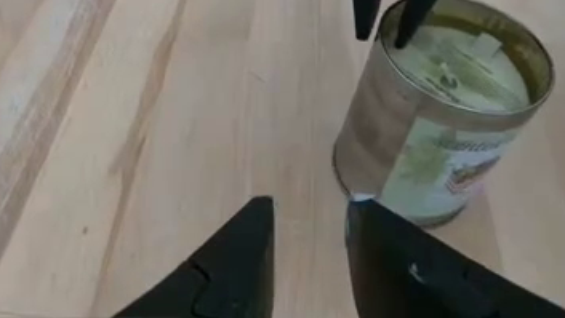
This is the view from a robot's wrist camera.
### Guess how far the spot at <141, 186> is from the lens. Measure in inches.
10.1

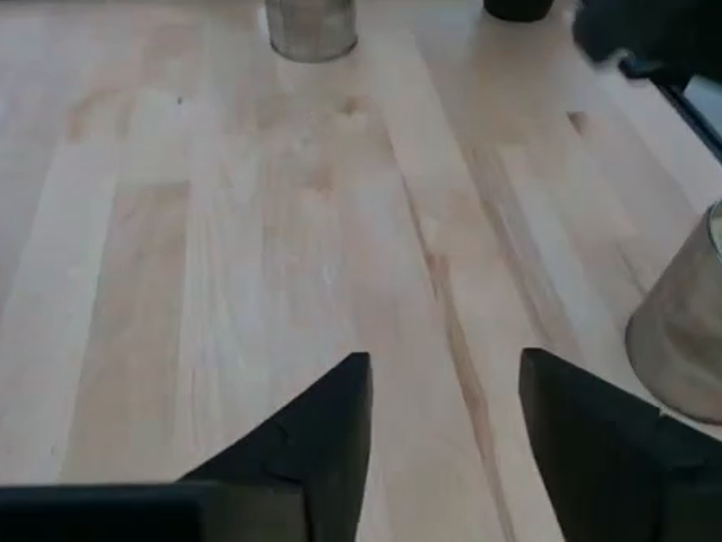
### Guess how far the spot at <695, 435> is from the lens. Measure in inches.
2.6

